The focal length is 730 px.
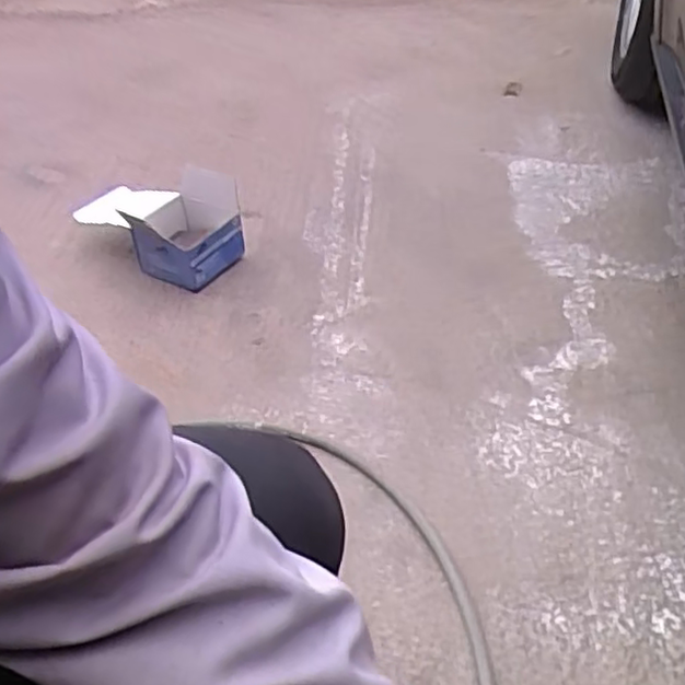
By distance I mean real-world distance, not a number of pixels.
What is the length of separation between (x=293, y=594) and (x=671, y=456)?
0.725 meters

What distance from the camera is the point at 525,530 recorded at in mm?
830

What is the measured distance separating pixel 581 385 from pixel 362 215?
570mm

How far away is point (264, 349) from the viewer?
1090 millimetres

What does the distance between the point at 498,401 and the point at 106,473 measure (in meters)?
0.757

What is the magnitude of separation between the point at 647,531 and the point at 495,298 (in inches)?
18.47

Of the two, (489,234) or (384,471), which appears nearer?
(384,471)

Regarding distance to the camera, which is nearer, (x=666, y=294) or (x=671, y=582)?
(x=671, y=582)

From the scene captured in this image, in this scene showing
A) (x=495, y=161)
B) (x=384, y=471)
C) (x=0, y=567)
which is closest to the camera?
(x=0, y=567)

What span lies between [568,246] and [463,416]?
0.459 m

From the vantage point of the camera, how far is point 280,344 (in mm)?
1104

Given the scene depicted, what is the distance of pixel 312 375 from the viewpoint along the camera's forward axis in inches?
40.87

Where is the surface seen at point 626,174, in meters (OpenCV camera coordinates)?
(0.584, -0.345, 1.500)

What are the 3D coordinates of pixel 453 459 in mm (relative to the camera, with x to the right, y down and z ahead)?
(139, 146, 916)

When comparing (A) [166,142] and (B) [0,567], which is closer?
(B) [0,567]

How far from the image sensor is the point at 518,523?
83.7 cm

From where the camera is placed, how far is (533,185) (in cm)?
145.0

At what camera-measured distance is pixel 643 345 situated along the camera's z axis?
3.553 feet

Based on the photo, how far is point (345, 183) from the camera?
57.93 inches

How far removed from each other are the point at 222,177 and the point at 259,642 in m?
1.052

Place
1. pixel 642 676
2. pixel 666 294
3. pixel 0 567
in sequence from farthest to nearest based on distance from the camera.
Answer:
pixel 666 294 > pixel 642 676 > pixel 0 567

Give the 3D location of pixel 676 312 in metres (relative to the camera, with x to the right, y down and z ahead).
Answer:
(0.512, -0.046, 1.119)

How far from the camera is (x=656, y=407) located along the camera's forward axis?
97.8 cm
